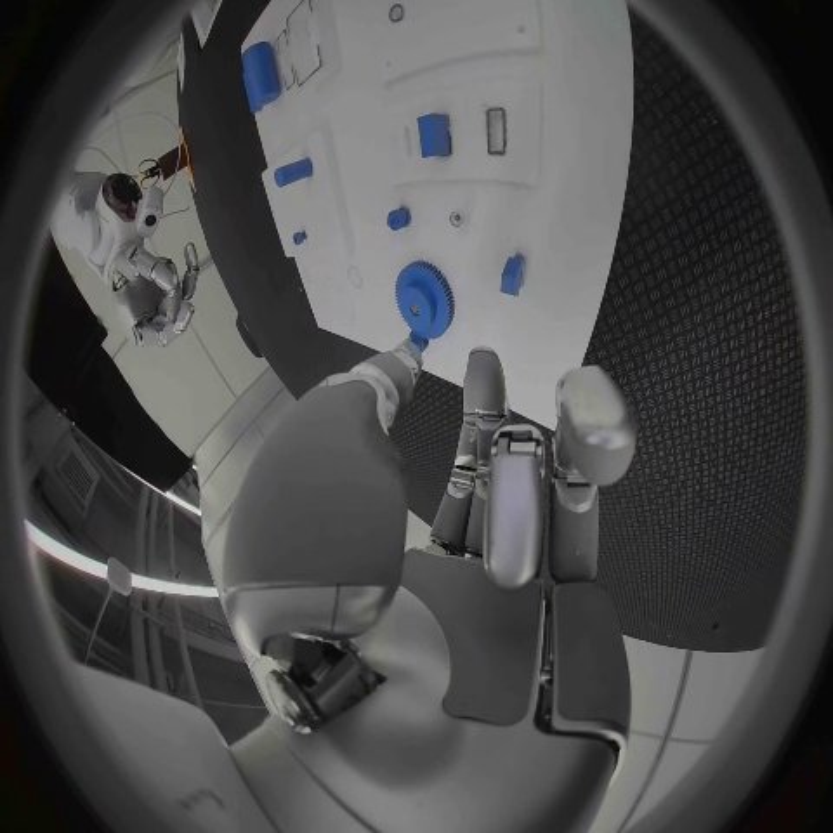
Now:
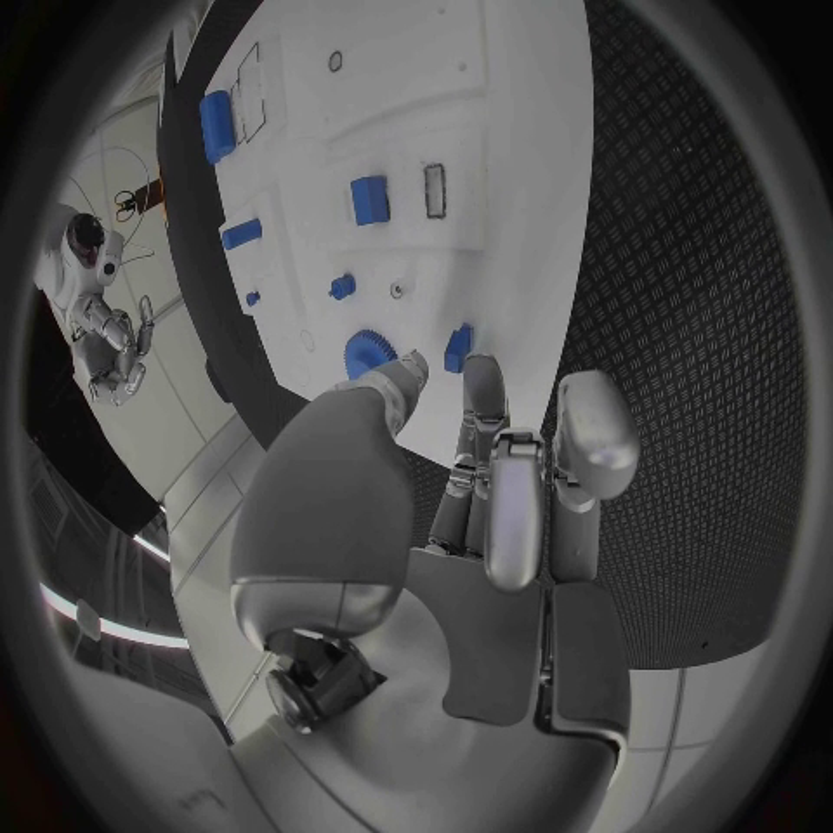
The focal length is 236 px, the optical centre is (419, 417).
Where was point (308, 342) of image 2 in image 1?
[355, 278]
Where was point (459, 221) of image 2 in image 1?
[517, 159]
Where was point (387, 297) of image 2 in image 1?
[445, 226]
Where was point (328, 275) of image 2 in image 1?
[384, 207]
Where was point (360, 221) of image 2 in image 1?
[421, 154]
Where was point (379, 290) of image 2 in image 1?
[436, 220]
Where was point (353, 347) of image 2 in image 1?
[405, 277]
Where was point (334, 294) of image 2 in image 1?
[389, 225]
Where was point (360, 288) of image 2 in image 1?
[415, 220]
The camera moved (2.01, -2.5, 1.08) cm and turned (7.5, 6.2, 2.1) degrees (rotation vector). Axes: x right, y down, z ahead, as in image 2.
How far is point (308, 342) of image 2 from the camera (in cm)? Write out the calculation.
In image 1: (355, 278)
Lens distortion: too large to triangulate
Estimated depth ≈ 24.2 cm
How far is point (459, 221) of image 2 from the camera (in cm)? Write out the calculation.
In image 1: (517, 159)
Lens distortion: too large to triangulate
Estimated depth ≈ 10.6 cm
